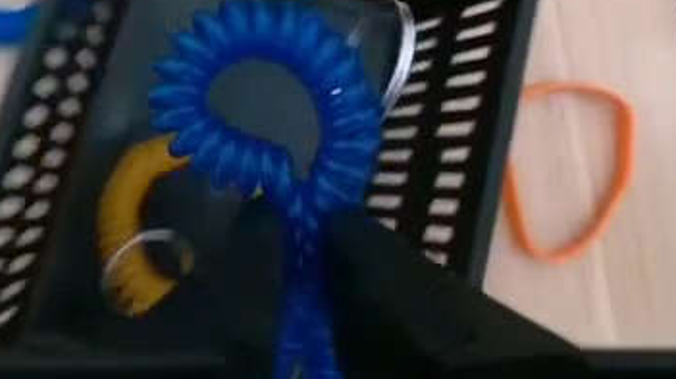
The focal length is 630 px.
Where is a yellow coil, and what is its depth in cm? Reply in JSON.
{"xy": [135, 283], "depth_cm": 16.9}
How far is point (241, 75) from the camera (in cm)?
18.9
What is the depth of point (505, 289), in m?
0.20
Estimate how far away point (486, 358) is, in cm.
5.6
